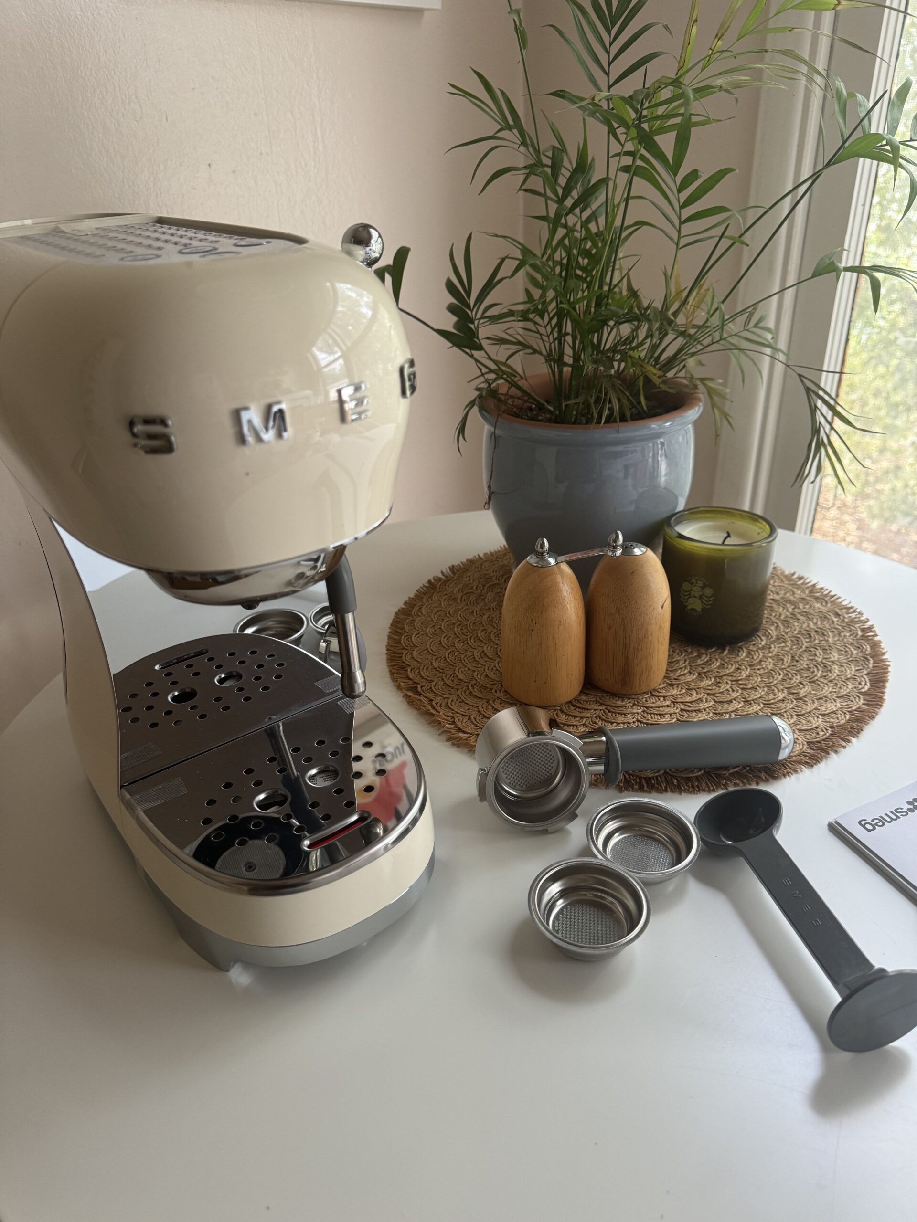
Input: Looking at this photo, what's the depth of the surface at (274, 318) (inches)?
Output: 19.8 in
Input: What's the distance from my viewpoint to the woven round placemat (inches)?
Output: 33.0 in
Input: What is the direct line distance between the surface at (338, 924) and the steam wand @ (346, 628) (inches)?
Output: 6.3 in
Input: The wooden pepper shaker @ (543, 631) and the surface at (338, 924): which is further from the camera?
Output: the wooden pepper shaker @ (543, 631)
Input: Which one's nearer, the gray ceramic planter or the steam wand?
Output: the steam wand
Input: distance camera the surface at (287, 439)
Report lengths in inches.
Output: 20.1 in
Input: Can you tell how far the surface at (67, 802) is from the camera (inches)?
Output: 29.6 in
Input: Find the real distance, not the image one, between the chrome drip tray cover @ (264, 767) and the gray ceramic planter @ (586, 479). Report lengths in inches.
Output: 13.3 in
